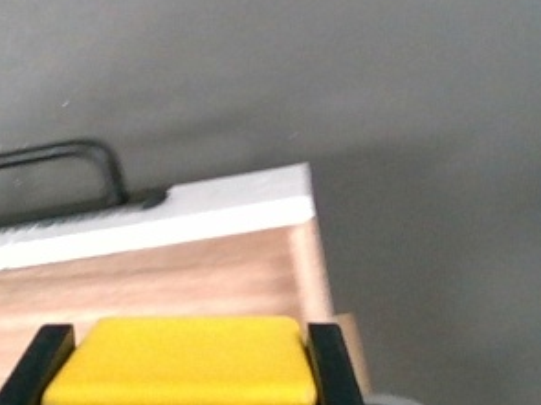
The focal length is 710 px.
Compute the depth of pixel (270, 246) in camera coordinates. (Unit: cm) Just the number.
34.8
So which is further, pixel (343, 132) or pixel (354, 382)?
pixel (343, 132)
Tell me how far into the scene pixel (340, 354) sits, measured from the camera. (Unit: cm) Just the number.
14.5
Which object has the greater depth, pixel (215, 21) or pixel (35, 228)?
pixel (215, 21)
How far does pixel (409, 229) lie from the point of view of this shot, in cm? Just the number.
46.9
